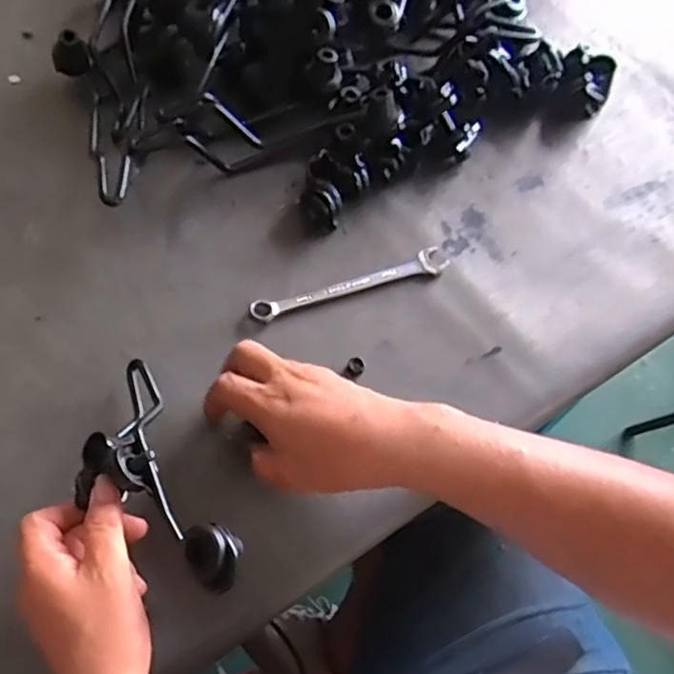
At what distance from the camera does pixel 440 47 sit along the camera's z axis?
2.184 ft

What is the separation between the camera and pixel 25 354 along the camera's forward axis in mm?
480

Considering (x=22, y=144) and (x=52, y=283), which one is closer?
(x=52, y=283)

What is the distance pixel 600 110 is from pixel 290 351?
0.378m

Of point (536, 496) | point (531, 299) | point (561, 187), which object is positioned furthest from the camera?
point (561, 187)

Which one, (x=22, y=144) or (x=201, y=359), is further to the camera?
(x=22, y=144)

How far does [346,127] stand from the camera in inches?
22.97

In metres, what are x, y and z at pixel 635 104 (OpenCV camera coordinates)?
(0.269, -0.208, 0.689)

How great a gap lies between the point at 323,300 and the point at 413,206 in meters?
0.126

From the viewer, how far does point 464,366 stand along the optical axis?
525 millimetres

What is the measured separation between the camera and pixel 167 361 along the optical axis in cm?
49.5

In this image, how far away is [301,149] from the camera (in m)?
0.589

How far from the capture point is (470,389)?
0.515m

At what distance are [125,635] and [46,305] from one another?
292mm

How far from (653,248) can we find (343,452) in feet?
1.190

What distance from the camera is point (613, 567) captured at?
1.278 feet

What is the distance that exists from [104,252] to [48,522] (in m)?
0.254

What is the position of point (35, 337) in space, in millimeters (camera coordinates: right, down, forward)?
(-242, 0, 488)

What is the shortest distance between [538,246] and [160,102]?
0.365 meters

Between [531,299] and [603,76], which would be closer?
[531,299]

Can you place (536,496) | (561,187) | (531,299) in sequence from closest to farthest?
(536,496), (531,299), (561,187)

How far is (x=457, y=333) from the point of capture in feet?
1.779

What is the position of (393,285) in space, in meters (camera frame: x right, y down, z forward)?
(0.043, -0.039, 0.557)
